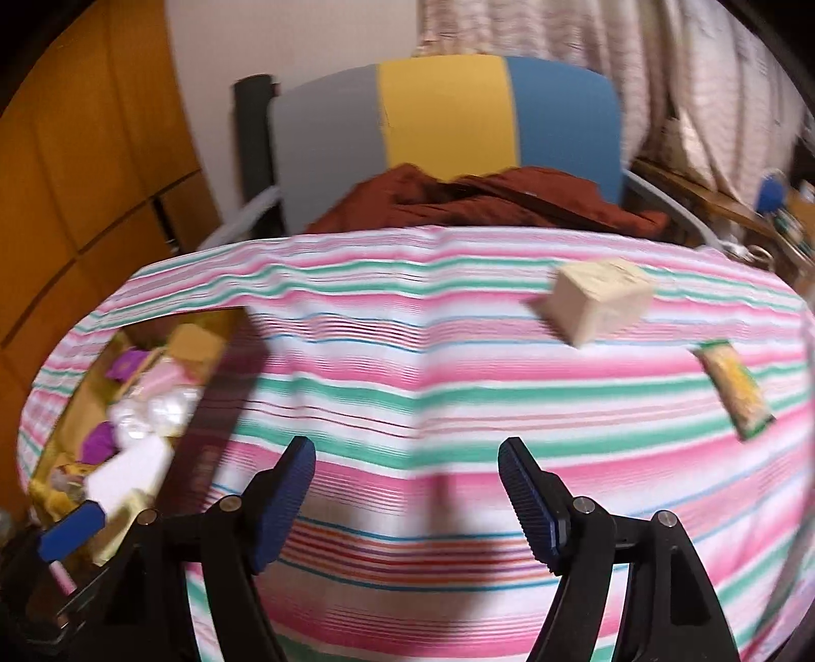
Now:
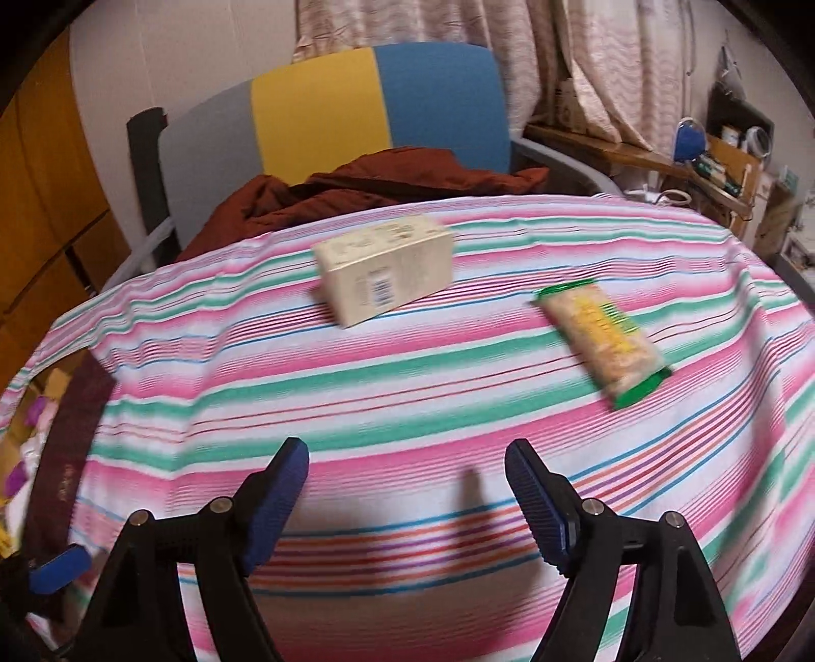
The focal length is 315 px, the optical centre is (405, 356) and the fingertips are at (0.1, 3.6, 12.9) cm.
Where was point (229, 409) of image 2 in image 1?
[487, 409]
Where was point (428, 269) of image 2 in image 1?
[635, 308]
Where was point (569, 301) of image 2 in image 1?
[718, 355]
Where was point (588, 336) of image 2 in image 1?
[732, 385]
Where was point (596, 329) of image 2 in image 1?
[736, 381]
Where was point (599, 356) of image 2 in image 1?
[738, 401]
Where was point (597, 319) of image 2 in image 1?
[736, 373]
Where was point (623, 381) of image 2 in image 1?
[751, 422]
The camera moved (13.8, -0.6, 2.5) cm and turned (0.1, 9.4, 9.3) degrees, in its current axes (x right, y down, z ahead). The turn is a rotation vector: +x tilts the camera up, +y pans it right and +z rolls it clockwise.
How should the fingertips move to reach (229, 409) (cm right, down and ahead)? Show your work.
Match in image 1: (487, 409)
Lens distortion: too large to triangulate
Estimated depth: about 18.0 cm
Right of the camera: about -11.5 cm
Down from the camera: about 3.4 cm
From the fingertips = (right, down, depth) - fingertips = (-11.5, 3.4, 18.0) - (0.1, 3.6, 12.9) = (-11.6, -0.2, 5.1) cm
Between the fingers? no
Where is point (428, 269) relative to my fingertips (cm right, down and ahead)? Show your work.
Match in image 1: (635, 308)
Lens distortion: too large to triangulate
Estimated depth: about 22.3 cm
Right of the camera: about 1.7 cm
Down from the camera: about -6.4 cm
From the fingertips = (right, down, depth) - fingertips = (1.7, -6.4, 22.3) - (0.1, 3.6, 12.9) = (1.6, -10.0, 9.4) cm
Between the fingers? no
